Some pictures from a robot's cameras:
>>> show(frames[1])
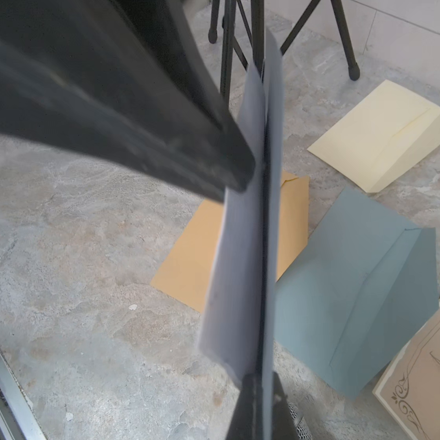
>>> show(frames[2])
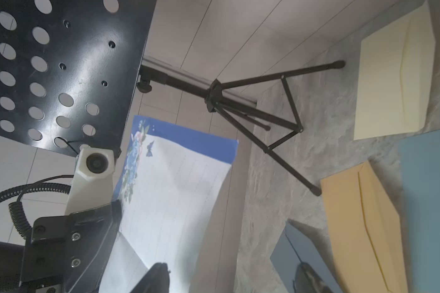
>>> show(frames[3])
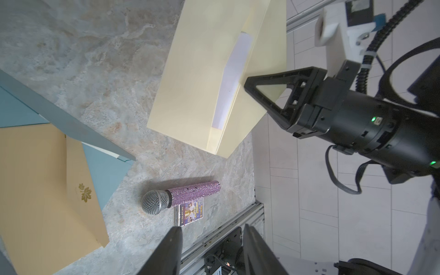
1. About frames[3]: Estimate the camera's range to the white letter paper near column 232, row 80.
22 cm
